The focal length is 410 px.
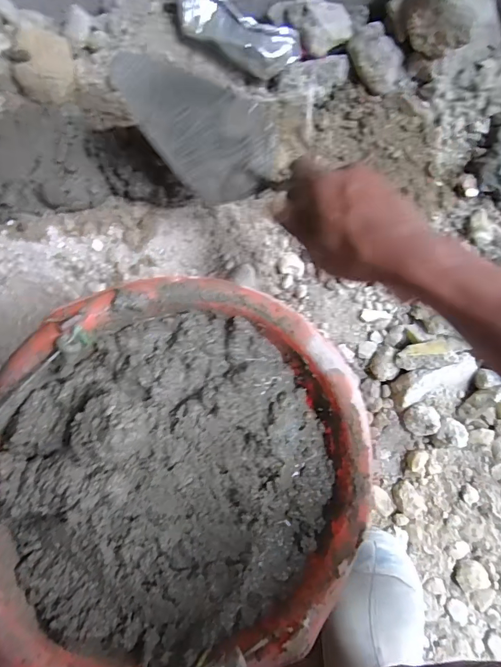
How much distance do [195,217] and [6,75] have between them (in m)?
0.252

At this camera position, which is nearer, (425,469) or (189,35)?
(189,35)

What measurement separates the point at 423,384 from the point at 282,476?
0.896 feet

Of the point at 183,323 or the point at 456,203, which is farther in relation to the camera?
the point at 456,203

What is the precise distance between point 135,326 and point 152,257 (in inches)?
7.07

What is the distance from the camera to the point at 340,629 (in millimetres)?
432

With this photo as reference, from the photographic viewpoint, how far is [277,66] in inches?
19.03

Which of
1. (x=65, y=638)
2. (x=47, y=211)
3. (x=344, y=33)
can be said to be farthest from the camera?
(x=344, y=33)

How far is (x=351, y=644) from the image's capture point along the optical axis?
42.4 cm

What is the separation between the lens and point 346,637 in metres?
0.428

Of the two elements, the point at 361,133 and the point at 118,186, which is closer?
the point at 118,186

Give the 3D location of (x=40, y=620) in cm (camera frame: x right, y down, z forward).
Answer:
(-13.8, 18.8, 25.8)

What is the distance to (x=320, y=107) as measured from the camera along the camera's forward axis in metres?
0.512

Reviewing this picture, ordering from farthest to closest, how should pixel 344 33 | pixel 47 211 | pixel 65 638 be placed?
pixel 344 33, pixel 47 211, pixel 65 638

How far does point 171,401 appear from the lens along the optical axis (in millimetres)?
302

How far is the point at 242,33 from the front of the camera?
17.96 inches

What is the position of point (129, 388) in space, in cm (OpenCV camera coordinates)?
(-9.0, 4.1, 29.9)

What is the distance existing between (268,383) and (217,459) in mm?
70

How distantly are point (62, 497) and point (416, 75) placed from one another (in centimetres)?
59.4

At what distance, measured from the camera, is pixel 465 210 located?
1.716 feet

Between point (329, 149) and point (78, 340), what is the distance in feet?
1.285

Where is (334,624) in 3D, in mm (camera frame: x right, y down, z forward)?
(89, 311, 436)

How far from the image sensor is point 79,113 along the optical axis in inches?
18.36
